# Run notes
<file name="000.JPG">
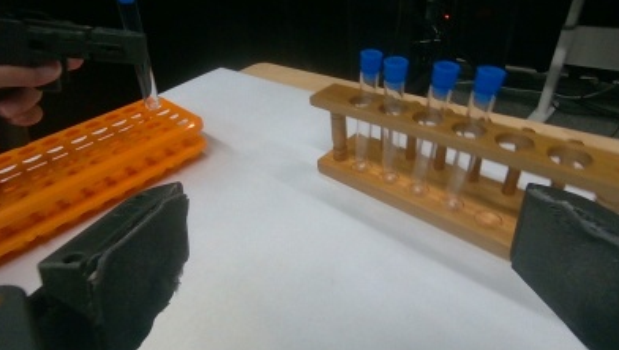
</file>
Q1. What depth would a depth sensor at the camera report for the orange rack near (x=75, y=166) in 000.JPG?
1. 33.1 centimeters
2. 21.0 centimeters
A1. 1

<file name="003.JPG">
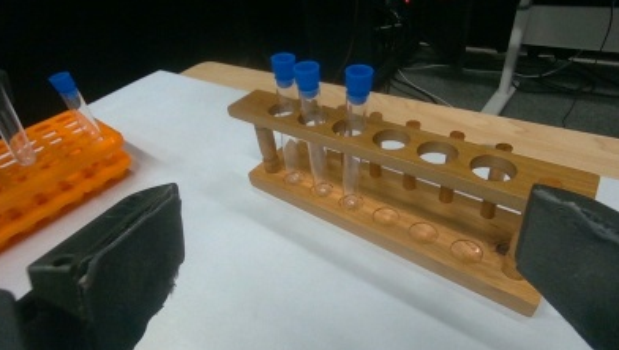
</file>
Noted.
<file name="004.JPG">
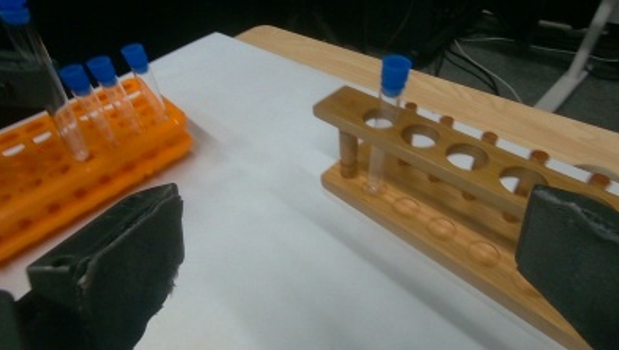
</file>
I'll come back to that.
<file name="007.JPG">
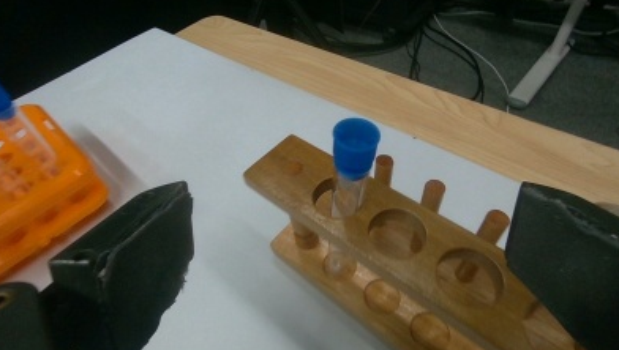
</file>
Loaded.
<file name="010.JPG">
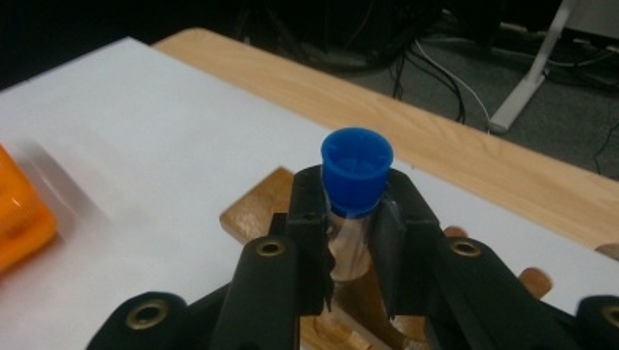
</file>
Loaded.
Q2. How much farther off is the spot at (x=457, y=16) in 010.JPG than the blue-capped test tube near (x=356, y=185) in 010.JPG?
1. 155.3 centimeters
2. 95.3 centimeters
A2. 1

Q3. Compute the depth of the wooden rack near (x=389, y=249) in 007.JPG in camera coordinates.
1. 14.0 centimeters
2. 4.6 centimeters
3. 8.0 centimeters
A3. 1

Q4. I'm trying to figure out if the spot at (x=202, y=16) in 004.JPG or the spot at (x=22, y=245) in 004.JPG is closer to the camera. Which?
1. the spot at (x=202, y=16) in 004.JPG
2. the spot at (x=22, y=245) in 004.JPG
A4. 2

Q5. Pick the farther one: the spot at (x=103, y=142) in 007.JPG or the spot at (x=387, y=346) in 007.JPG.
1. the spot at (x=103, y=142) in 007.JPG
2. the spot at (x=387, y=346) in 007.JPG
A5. 1

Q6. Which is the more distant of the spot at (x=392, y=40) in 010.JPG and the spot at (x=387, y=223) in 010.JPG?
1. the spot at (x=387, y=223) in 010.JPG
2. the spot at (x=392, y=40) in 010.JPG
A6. 2

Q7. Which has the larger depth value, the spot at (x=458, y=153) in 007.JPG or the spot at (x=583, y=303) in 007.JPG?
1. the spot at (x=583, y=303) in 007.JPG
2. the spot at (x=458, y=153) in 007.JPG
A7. 2

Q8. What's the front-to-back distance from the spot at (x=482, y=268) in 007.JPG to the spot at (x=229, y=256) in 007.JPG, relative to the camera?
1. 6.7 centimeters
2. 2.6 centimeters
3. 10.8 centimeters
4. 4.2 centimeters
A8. 3

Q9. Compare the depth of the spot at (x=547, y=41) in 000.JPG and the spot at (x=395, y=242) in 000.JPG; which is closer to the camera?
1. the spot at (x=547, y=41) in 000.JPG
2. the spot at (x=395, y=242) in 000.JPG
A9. 2

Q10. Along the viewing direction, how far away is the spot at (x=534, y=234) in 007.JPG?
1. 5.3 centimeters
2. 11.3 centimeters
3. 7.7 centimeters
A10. 3

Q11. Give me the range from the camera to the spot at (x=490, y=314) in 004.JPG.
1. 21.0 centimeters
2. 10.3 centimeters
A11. 1

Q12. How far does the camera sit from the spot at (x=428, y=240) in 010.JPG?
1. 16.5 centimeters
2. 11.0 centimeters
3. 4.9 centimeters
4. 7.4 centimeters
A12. 4

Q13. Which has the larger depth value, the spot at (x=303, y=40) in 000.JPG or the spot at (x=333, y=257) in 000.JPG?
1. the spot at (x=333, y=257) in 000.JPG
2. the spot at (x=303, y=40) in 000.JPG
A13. 2

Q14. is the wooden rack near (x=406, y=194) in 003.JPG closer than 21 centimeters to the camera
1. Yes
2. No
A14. 2

